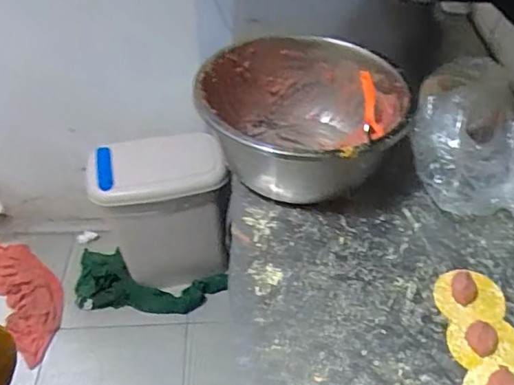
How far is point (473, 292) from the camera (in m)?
0.630
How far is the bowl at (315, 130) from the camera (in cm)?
76.2
